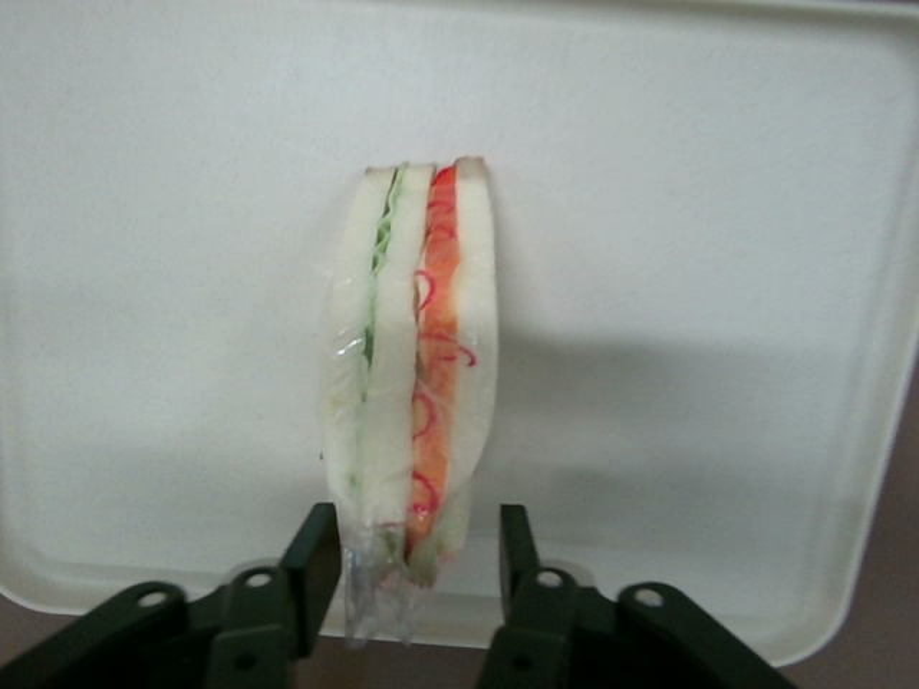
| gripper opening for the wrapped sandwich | 2 inches |
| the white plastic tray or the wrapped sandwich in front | the wrapped sandwich |
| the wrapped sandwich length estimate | 7 inches |
